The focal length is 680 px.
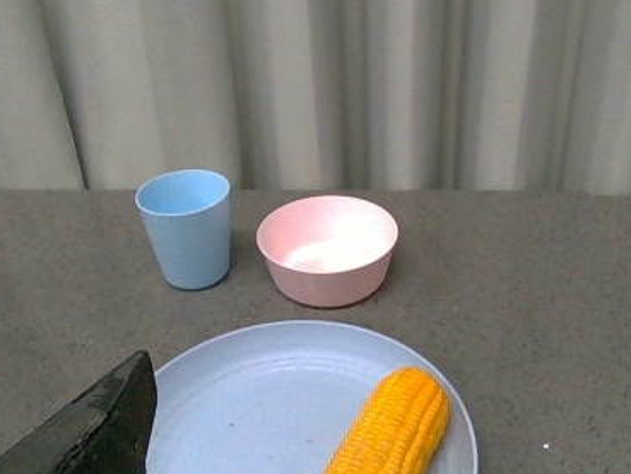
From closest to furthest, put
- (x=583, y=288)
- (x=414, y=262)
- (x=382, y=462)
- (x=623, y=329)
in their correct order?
(x=382, y=462), (x=623, y=329), (x=583, y=288), (x=414, y=262)

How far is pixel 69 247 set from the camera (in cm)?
66.8

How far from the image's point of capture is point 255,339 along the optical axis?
49.8 centimetres

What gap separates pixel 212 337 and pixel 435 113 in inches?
13.16

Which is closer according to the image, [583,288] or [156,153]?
[583,288]

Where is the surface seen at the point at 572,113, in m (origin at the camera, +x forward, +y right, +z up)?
(0.703, 0.273, 0.131)

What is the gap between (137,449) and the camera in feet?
0.31

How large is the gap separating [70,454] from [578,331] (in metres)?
0.50

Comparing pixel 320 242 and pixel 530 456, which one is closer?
pixel 530 456

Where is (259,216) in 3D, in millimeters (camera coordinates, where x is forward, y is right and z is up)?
(704, -57, 21)

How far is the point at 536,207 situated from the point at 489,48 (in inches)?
6.65

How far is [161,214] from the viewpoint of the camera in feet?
1.79

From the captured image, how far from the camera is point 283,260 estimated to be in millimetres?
608

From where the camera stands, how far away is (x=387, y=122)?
2.323 feet

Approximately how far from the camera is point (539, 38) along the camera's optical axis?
63.9 centimetres

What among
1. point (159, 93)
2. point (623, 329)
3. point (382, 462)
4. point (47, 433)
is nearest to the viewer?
point (47, 433)

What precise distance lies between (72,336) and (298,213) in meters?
0.21

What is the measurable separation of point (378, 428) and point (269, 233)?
10.01 inches

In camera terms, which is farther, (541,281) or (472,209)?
(472,209)

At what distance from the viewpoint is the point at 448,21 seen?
664 millimetres

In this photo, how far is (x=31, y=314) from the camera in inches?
22.98

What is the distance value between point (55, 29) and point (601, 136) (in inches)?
22.25

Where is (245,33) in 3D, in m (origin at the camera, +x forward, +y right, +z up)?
(0.678, -0.069, 0.203)
